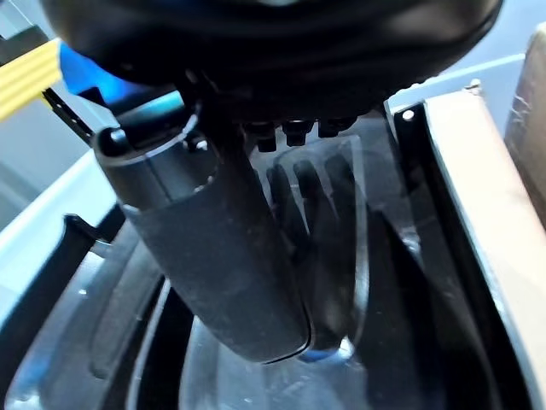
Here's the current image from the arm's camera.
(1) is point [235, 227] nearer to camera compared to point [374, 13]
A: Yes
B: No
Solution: B
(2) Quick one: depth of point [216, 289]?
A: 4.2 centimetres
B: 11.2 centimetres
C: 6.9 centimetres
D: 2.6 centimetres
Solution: C
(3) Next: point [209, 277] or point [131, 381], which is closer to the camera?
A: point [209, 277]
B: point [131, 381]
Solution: A
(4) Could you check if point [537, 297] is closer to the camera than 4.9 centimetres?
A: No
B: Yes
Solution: A
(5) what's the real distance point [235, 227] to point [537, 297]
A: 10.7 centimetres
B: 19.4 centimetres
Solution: A
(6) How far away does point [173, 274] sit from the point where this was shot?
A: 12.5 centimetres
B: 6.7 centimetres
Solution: B
